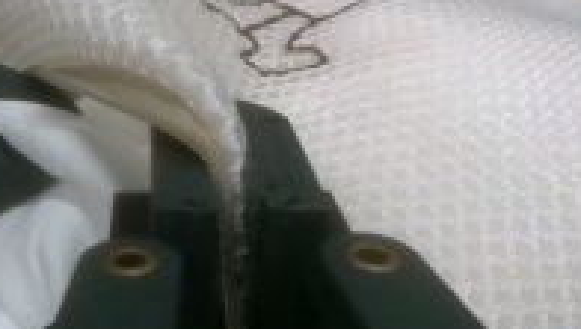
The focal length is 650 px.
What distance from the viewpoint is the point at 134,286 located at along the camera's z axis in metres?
0.065

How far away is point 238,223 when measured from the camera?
87 mm

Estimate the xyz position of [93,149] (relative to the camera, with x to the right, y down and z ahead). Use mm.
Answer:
(-42, -3, 135)

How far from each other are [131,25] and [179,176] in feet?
0.137

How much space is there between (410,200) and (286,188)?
60 millimetres

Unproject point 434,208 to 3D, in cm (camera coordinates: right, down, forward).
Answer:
(2.8, 0.9, 13.8)

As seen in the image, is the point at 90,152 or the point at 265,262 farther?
the point at 90,152

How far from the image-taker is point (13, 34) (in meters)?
0.149

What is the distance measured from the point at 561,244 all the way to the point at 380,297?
82mm

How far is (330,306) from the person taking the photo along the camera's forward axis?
2.77 inches

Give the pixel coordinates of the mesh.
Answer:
(490, 125)

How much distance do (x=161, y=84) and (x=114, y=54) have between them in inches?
0.72

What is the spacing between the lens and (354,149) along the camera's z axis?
0.477ft

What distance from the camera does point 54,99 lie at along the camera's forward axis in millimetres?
144

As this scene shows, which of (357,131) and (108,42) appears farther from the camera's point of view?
(357,131)

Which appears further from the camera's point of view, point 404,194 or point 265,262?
point 404,194

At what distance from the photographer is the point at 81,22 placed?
0.123m

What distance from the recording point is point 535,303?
130 mm
